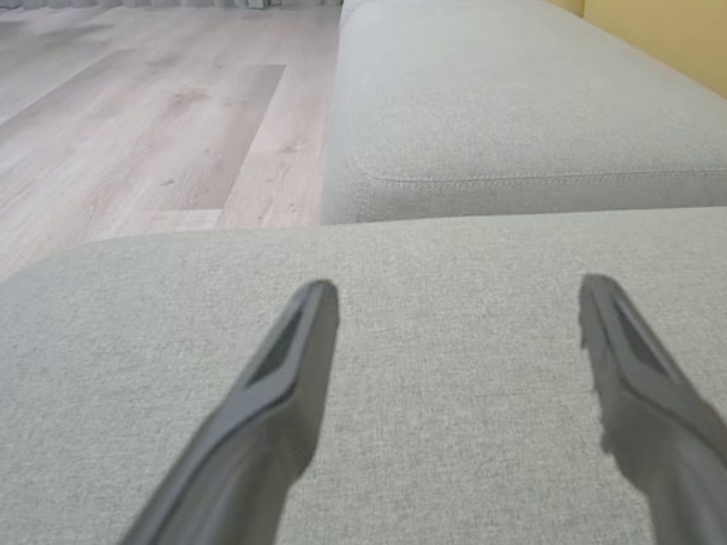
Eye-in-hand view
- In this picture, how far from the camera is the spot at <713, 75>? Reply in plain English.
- 0.894 m from the camera.
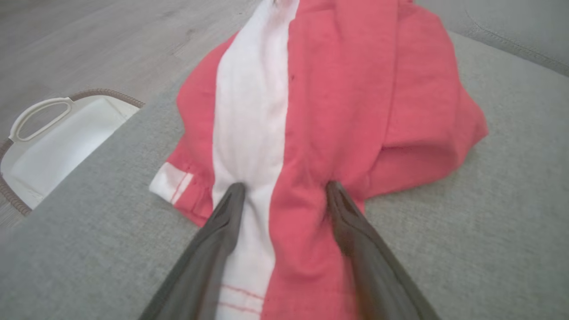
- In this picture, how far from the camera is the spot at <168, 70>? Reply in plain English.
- 0.698 m from the camera.
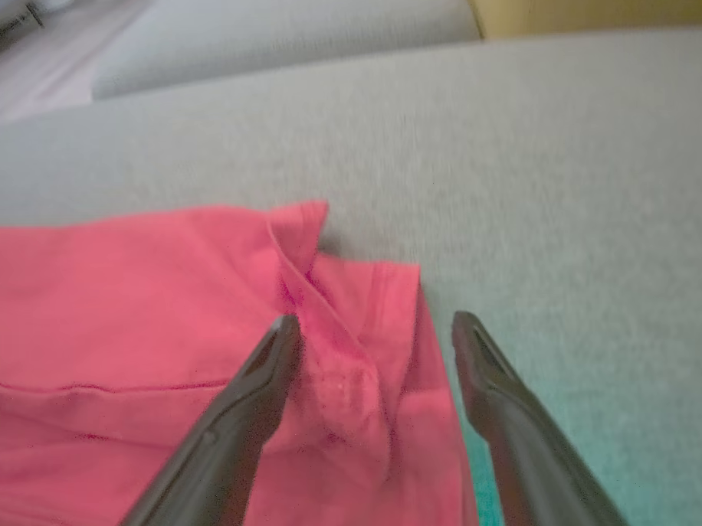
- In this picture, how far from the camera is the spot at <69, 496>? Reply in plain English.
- 0.116 m from the camera.
